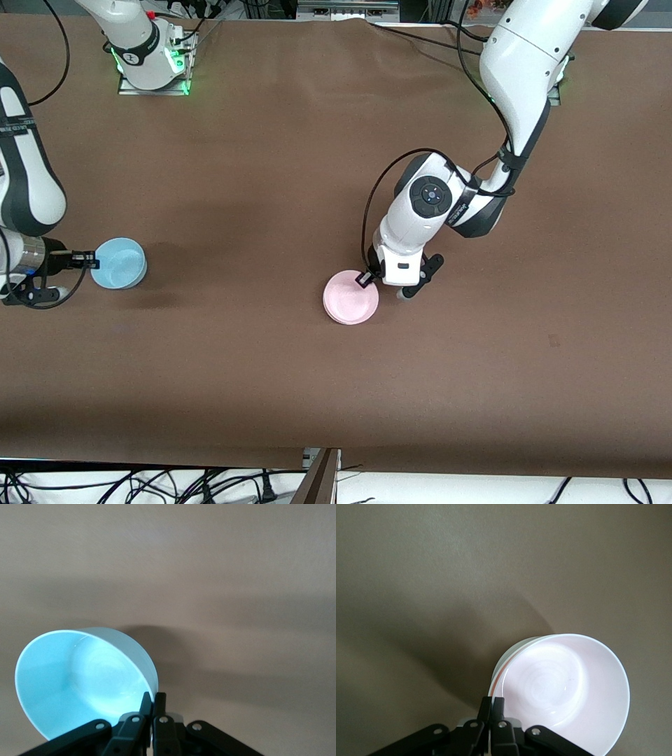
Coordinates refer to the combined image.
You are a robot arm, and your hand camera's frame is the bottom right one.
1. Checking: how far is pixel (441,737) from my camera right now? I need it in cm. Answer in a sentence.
Pixel (441,737) is at a depth of 10.5 cm.
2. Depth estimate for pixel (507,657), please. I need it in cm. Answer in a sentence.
The estimated depth of pixel (507,657) from the camera is 19.0 cm.
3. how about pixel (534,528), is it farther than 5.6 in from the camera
Yes.
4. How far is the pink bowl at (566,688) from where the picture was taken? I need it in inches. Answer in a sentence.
Looking through the camera, the pink bowl at (566,688) is about 7.8 in away.
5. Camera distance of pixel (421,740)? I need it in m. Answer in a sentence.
Pixel (421,740) sits 0.101 m from the camera.
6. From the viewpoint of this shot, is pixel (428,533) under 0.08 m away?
No.
